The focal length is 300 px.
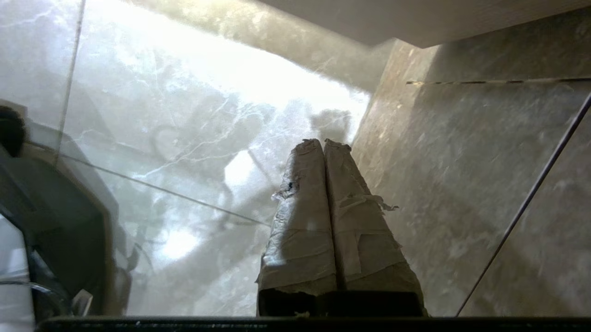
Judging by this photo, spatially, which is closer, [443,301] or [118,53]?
[443,301]

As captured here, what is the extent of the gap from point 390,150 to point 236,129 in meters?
0.32

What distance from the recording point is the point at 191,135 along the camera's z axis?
0.58 meters

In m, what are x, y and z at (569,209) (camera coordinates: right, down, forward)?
(0.127, 0.021, 0.134)

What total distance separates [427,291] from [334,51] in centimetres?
44.4

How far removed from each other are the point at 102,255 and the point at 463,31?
28.22 inches

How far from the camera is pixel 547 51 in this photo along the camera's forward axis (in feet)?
0.59

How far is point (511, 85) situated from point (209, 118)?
0.49 meters

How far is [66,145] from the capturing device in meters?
0.60

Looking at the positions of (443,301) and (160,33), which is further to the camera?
(160,33)

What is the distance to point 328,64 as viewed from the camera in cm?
54.5

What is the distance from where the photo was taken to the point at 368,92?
55.1 centimetres

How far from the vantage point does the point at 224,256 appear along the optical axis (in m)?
0.67

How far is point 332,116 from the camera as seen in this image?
1.850 ft

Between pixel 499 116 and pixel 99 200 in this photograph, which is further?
pixel 99 200

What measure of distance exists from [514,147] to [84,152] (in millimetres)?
705

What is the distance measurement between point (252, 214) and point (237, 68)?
292 mm

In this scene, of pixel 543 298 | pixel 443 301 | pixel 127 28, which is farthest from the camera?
pixel 127 28

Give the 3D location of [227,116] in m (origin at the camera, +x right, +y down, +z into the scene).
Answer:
(-0.133, -0.095, 0.573)

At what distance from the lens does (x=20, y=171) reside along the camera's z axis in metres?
0.45

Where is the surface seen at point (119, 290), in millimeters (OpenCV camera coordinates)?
(-418, 297, 692)

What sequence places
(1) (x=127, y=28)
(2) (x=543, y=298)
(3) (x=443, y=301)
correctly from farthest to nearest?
(1) (x=127, y=28) → (3) (x=443, y=301) → (2) (x=543, y=298)

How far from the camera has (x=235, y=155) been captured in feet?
1.94
